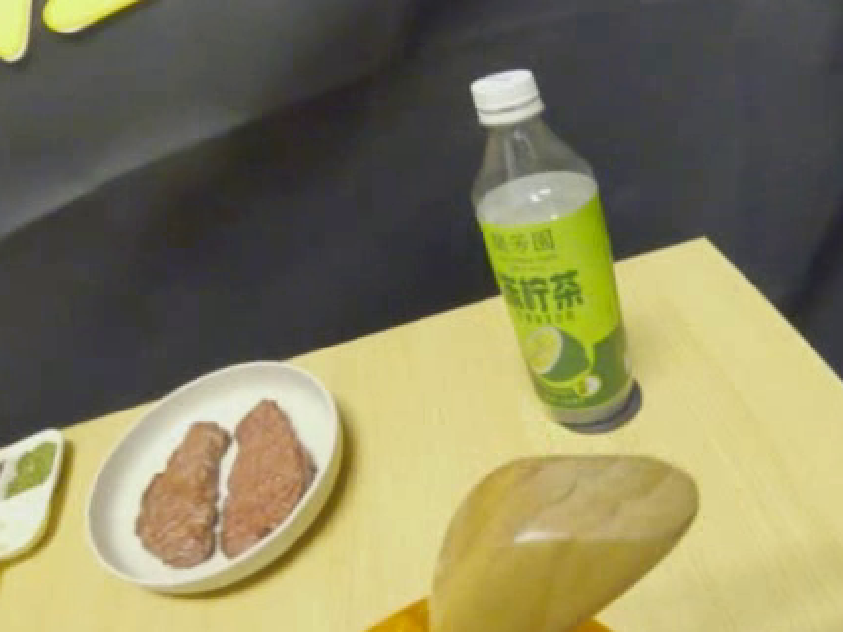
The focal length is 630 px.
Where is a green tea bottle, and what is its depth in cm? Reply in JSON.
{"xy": [556, 264], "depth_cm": 29.0}
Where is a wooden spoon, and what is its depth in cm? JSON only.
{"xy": [562, 550], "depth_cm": 7.9}
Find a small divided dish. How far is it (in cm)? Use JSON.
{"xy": [0, 501], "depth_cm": 42.2}
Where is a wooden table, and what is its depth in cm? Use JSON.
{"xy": [798, 579], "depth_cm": 24.3}
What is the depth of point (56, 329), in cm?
57.4
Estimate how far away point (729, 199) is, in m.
0.612
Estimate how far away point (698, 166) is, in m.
0.588
